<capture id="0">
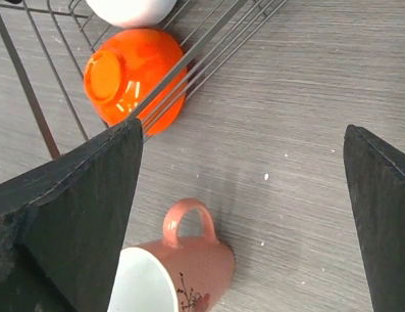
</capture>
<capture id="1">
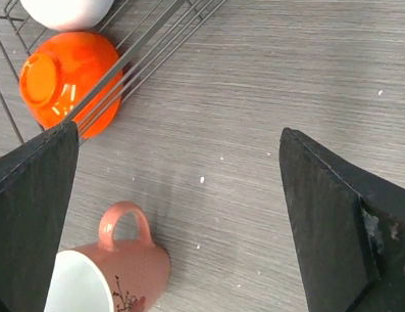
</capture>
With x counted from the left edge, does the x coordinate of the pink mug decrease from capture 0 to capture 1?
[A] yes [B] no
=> A
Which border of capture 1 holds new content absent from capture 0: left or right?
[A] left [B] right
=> B
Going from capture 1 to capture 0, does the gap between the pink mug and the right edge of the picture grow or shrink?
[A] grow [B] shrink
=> B
